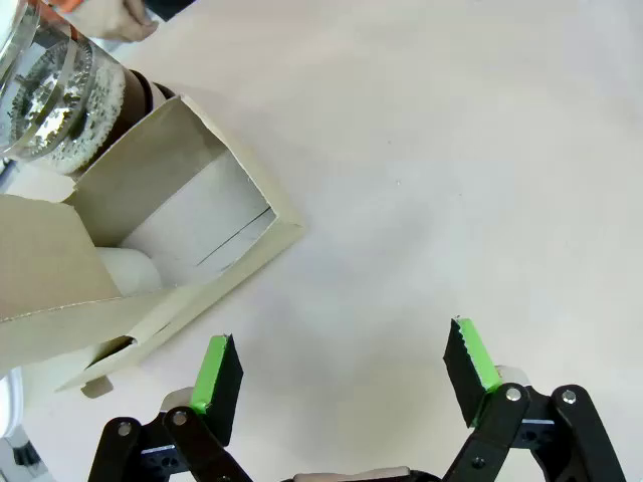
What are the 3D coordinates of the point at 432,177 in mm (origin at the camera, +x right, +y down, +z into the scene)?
(75, -47, 235)

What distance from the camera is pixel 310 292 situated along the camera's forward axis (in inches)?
9.54

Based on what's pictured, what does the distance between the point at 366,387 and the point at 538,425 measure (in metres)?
0.162

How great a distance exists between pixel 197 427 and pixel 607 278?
0.276m

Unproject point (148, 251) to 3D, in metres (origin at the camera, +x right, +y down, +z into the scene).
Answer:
(-0.135, 0.004, 0.262)

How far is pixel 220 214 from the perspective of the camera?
0.254 m

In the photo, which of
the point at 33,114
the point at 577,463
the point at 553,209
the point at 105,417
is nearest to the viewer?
the point at 577,463

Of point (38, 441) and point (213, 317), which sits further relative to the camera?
point (38, 441)

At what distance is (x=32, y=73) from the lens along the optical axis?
0.128m

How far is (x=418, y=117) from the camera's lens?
0.780 ft

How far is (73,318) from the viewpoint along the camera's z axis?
0.405 feet

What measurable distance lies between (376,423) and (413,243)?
0.415 feet

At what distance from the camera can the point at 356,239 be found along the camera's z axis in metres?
0.240

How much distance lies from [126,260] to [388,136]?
0.200m

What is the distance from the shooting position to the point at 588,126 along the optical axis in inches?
8.55

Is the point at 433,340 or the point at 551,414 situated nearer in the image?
the point at 551,414

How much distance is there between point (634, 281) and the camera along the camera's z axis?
8.09 inches
